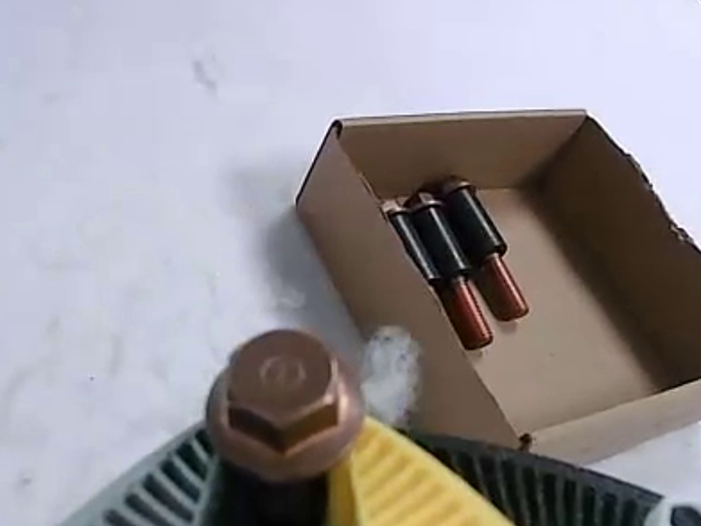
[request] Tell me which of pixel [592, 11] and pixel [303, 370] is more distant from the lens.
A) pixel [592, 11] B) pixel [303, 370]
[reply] A
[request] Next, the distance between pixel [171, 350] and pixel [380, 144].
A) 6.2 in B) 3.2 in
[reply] A
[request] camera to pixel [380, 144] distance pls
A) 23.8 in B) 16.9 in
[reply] B
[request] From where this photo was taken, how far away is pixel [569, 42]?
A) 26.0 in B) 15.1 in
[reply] A
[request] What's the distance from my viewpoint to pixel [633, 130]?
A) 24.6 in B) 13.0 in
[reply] A
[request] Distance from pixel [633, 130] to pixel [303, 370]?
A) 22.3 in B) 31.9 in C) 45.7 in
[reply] A
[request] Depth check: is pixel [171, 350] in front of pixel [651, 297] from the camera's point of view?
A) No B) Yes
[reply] B
